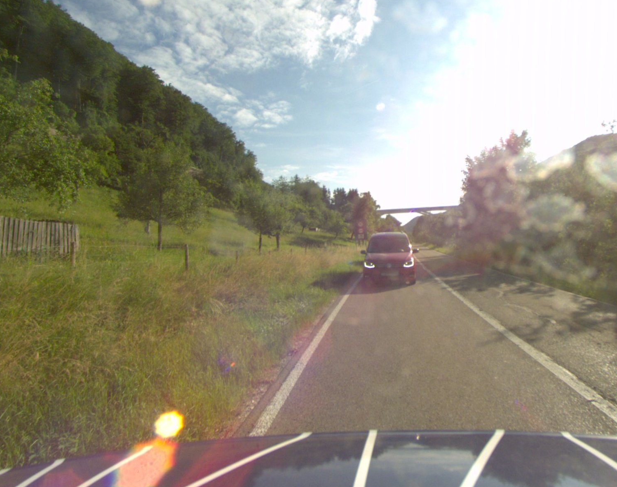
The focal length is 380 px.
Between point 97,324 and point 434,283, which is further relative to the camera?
point 434,283

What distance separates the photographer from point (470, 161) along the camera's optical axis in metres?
24.2

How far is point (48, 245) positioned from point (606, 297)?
46.0 ft

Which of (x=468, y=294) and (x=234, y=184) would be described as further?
(x=234, y=184)

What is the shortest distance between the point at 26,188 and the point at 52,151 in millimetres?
1084

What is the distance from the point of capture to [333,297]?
34.0 feet

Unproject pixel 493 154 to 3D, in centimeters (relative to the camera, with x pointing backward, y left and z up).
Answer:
(-2373, -1278, 607)

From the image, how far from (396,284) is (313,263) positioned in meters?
4.97

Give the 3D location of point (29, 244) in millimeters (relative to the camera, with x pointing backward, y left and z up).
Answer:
(-10449, 6527, -37)

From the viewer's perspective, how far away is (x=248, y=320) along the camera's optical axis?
720 centimetres

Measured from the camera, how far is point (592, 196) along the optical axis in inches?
633

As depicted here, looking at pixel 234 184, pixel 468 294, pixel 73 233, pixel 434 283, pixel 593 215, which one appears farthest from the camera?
pixel 234 184

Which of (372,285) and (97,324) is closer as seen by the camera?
(97,324)

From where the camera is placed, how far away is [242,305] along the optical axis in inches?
330

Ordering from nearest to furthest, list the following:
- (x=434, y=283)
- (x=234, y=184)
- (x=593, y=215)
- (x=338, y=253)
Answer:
1. (x=434, y=283)
2. (x=593, y=215)
3. (x=338, y=253)
4. (x=234, y=184)

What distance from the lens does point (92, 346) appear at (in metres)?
5.52

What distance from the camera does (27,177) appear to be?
11.3 metres

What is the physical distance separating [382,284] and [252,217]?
1503 centimetres

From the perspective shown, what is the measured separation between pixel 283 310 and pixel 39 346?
488 cm

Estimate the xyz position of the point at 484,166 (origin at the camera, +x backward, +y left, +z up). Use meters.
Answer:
(-23.67, -12.03, 5.23)

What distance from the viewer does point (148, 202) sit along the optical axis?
18825 millimetres

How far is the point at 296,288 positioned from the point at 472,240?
20.3 meters

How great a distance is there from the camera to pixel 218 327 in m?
6.96
